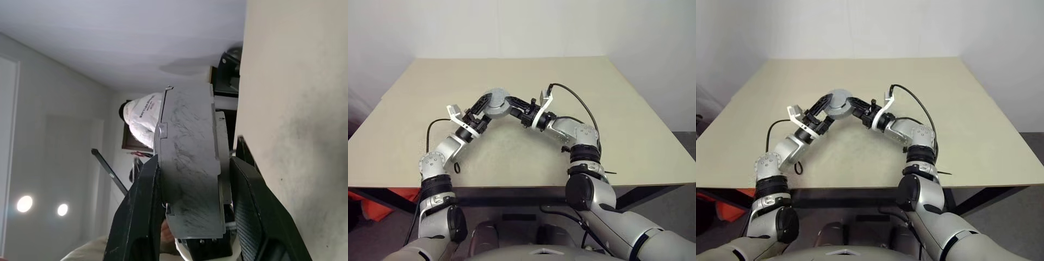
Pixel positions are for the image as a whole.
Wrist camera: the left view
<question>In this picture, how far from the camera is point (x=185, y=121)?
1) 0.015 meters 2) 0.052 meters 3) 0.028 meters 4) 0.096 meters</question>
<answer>4</answer>
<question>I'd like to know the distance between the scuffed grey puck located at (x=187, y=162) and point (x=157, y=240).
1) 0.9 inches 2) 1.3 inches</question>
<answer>2</answer>
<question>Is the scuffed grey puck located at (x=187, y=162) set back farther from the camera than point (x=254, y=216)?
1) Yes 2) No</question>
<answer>1</answer>
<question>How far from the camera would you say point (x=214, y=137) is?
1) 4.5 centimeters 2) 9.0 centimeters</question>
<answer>2</answer>
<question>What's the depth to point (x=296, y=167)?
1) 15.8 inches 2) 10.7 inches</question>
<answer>2</answer>
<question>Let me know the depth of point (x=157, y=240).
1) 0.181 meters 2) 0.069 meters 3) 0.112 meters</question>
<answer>2</answer>
